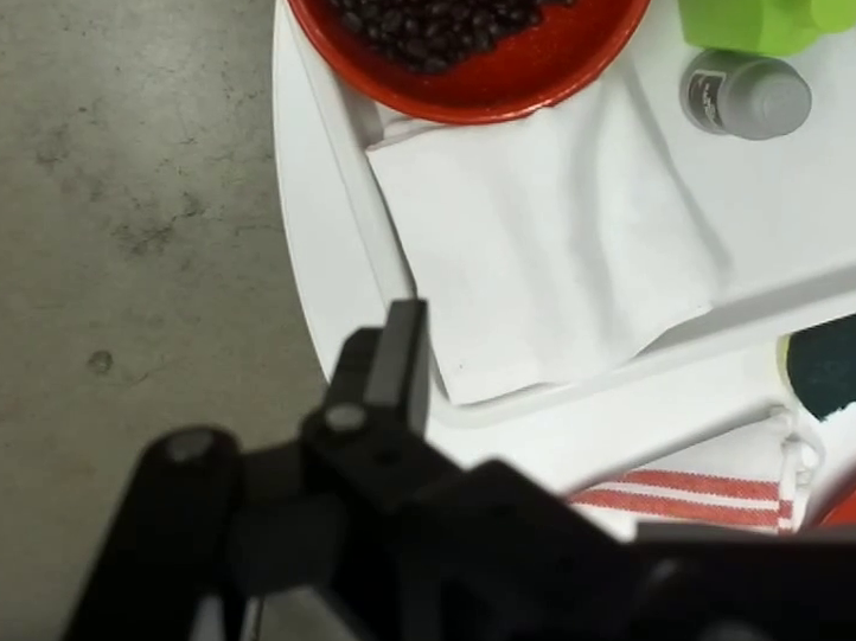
Question: To push the small soft white cloth towel at x=557, y=250 off the nearer of the photo's left and right edges, which side of it do I poke, right or left?
Answer: Left

Question: For someone facing the lens head-on, which arm, left or right, could reach the small soft white cloth towel at x=557, y=250 without crossing their body?
Answer: Left

